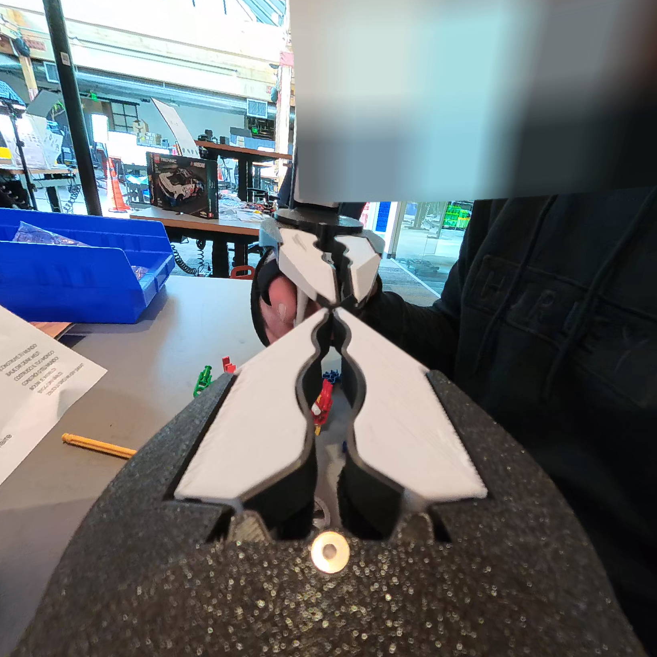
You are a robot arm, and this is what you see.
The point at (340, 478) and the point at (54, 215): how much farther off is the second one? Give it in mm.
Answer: 293
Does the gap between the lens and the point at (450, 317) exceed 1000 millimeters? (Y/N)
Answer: N.
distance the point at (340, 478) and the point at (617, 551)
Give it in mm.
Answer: 186
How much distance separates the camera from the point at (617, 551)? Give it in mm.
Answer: 197
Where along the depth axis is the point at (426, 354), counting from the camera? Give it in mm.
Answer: 407
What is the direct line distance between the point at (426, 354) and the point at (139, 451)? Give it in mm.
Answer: 375
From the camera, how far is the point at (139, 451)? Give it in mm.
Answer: 72
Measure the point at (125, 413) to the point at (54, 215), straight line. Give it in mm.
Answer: 437
